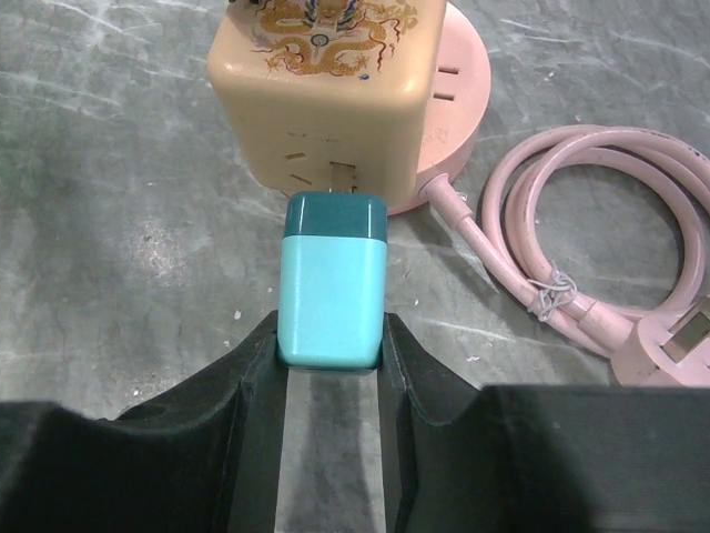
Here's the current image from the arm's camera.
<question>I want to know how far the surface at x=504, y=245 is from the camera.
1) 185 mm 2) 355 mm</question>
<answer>1</answer>
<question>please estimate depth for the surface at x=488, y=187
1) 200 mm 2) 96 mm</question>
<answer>1</answer>
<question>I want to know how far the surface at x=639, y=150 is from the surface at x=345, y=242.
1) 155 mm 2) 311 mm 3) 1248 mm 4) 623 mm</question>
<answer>1</answer>
